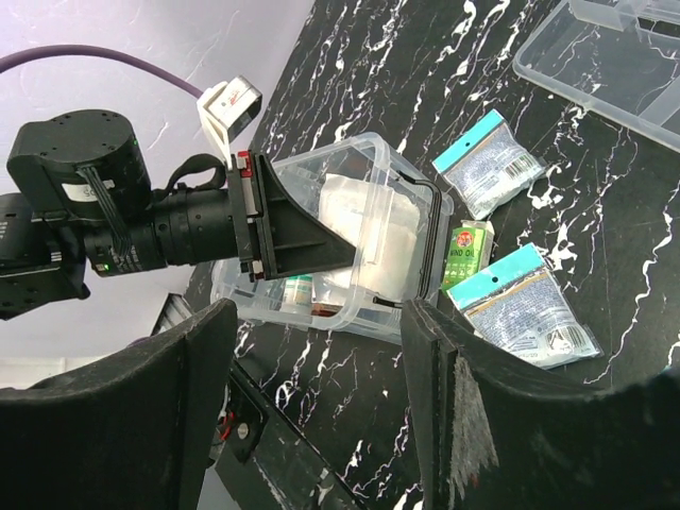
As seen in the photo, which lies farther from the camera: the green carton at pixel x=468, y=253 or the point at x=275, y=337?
The point at x=275, y=337

